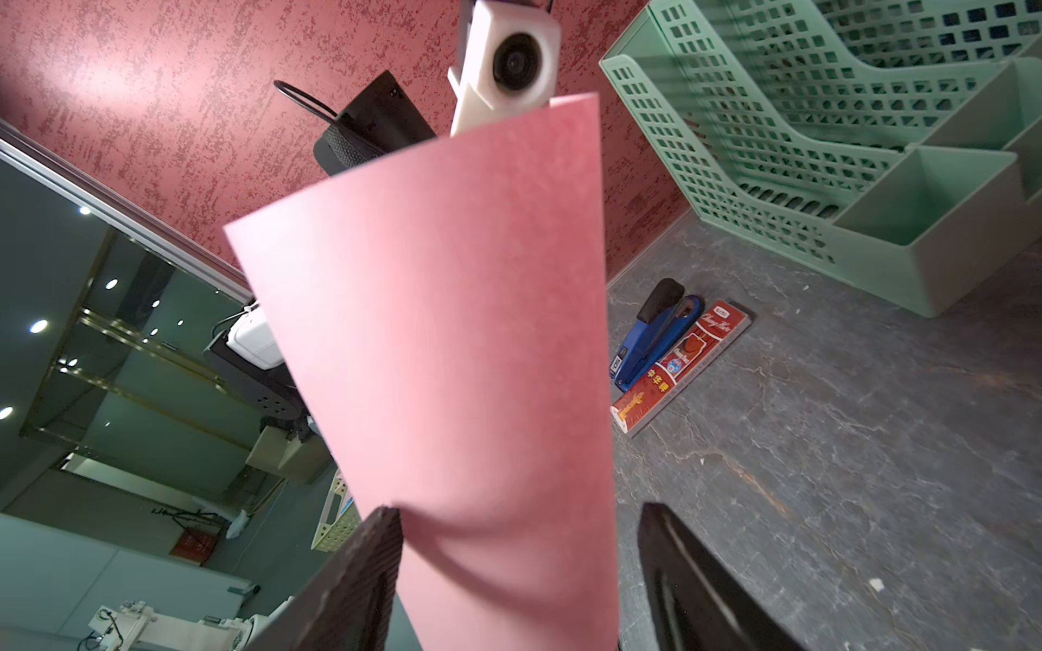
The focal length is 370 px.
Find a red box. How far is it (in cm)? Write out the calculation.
Location: (722, 324)
Edges: (619, 426), (736, 308)
Apparent span = sqrt((736 - 619)^2 + (426 - 308)^2) = 166 px
True span ≈ 19.4 cm
Depth = focal length * true span / apparent span = 370 * 19.4 / 166 = 43.2 cm
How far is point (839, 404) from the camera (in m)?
0.323
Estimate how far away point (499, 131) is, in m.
0.061
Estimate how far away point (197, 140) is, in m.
0.575
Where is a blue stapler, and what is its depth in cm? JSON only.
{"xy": [667, 315], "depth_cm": 48.1}
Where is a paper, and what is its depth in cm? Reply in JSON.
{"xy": [425, 272], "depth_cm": 6.6}
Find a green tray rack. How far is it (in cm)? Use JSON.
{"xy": [906, 224], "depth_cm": 32.6}
